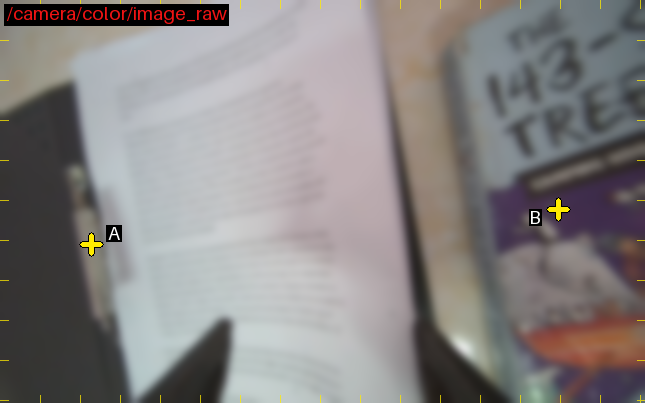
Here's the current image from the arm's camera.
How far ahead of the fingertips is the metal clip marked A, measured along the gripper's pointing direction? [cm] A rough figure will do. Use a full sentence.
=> The axial distance from the jaws to the metal clip marked A is 6 centimeters.
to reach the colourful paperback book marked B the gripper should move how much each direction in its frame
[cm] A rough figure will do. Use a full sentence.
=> The end effector reaches the colourful paperback book marked B with its fingertips after moving 10 centimeters to the right, 4 centimeters up and 2 centimeters forward.
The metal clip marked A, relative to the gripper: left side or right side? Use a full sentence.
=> Compared with the jaws, the metal clip marked A is off to the left.
